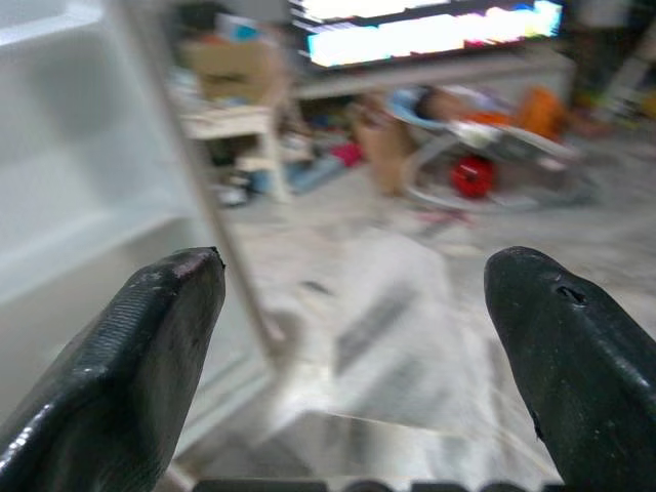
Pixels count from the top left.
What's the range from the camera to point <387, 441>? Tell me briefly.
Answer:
Somewhere near 84.5 cm.
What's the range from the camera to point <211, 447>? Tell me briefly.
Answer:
Somewhere near 89.0 cm.
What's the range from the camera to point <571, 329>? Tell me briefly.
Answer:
Somewhere near 6.9 cm.
